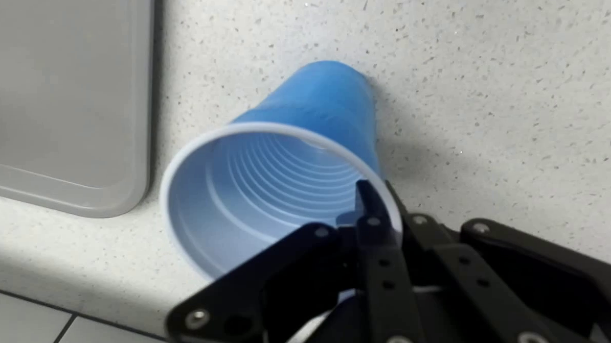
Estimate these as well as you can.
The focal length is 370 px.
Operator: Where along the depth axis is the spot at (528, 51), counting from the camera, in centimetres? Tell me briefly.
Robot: The distance between the lens and the spot at (528, 51) is 21.8cm.
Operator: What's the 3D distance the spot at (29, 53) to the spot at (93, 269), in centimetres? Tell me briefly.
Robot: Between the spot at (29, 53) and the spot at (93, 269), the distance is 21.8cm.
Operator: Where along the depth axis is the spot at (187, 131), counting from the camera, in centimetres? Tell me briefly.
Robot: Measured from the camera, the spot at (187, 131) is 27.3cm away.
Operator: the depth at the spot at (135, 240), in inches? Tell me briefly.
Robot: In camera coordinates, the spot at (135, 240) has a depth of 13.6in.
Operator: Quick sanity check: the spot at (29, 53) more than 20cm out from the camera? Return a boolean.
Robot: true
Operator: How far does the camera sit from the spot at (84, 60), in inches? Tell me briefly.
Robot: The spot at (84, 60) sits 9.7in from the camera.
